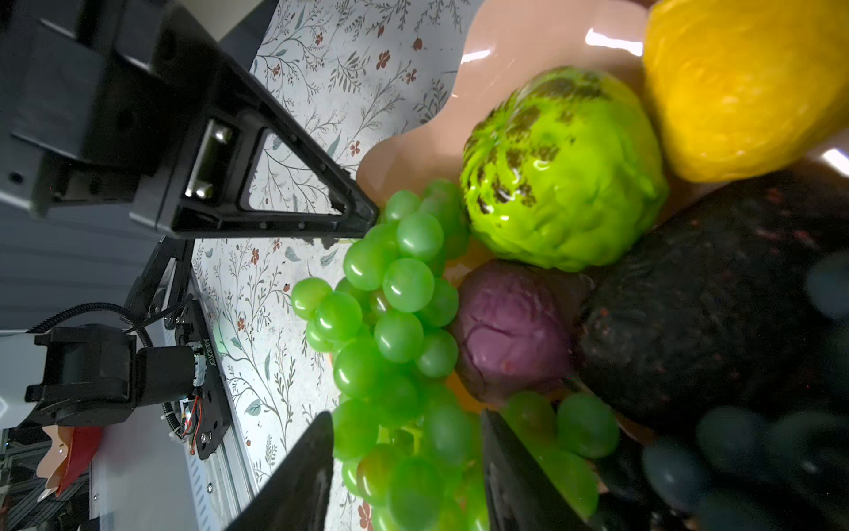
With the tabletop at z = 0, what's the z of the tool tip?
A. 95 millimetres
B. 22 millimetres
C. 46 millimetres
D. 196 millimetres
A.
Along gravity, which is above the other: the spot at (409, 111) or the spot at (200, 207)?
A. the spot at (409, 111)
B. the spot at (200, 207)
B.
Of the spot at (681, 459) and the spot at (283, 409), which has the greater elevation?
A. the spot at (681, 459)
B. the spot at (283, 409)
A.
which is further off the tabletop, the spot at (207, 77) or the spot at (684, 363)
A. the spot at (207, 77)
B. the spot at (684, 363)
A.
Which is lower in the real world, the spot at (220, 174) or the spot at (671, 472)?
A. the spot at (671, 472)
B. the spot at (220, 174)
A.
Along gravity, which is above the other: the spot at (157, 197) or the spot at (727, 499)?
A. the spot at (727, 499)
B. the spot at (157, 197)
B.
